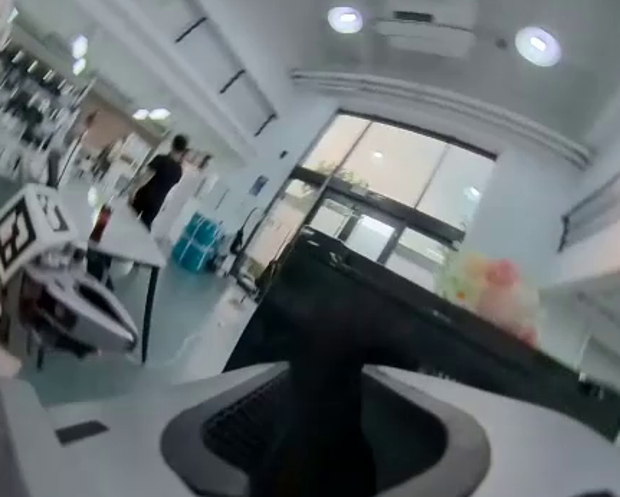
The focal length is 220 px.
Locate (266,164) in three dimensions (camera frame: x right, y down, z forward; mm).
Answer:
(-959, -1829, 4629)

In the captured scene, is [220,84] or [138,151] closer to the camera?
[220,84]

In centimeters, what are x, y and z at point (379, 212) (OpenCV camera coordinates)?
(120.0, -64.1, 366.8)

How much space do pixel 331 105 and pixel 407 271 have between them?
4.107 metres

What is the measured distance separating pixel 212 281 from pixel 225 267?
0.471 meters

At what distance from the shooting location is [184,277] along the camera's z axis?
340.9 centimetres

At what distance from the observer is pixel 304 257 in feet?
0.718

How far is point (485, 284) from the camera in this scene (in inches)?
7.61

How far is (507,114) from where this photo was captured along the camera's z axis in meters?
2.501

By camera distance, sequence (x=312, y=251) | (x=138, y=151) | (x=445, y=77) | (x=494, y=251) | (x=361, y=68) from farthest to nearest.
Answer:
(x=138, y=151) → (x=361, y=68) → (x=445, y=77) → (x=494, y=251) → (x=312, y=251)

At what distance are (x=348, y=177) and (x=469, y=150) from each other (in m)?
2.451

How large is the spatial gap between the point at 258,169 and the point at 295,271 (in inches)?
194.21

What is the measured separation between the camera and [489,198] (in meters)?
2.797

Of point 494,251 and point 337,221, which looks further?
point 337,221

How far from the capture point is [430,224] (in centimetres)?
320.3

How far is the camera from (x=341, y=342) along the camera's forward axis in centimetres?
15.3

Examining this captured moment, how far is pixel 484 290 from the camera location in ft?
0.628

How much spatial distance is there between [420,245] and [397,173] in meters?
1.467

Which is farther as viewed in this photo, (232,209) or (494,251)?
(232,209)

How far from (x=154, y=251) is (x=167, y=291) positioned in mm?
1556

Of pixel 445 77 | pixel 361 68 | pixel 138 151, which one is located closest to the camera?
pixel 445 77

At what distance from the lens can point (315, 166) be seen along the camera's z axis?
14.639 feet

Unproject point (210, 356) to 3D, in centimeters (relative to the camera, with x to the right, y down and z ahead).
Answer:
(-98.8, 104.0, 191.1)
